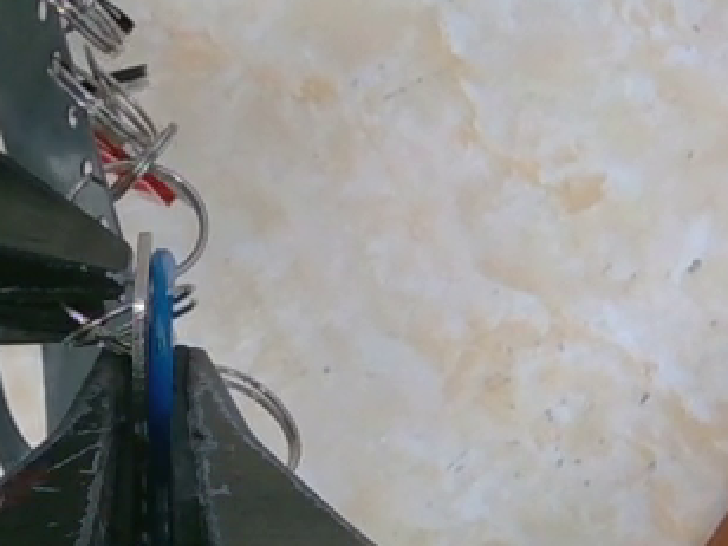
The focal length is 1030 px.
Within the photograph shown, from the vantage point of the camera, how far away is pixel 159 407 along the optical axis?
0.375ft

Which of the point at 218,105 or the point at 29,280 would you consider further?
the point at 218,105

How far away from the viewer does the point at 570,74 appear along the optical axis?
0.404 meters

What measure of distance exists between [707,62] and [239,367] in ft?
0.709

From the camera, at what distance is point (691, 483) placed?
1.478ft

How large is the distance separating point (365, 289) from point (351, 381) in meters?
0.036

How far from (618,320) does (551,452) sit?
0.193 ft

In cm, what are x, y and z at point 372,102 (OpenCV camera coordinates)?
(0.2, -6.3, 38.3)

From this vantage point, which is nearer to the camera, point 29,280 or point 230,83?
point 29,280

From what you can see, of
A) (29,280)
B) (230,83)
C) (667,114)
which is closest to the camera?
(29,280)

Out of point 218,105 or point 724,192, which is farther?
point 724,192

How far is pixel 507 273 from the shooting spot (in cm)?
41.1

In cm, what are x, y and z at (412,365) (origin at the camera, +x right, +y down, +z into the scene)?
(1.7, 3.5, 40.6)

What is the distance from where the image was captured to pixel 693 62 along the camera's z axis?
0.418 metres

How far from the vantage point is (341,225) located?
1.274 ft

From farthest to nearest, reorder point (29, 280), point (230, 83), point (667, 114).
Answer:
point (667, 114)
point (230, 83)
point (29, 280)

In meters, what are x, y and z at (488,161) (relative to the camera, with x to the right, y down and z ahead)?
(0.045, -0.043, 0.401)

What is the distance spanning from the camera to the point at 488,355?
1.360 feet

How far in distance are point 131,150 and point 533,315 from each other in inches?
10.98

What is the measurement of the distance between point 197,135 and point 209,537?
0.980 ft

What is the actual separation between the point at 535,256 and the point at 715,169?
8.0cm

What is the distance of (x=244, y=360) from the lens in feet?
1.268

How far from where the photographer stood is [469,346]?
41.1 cm
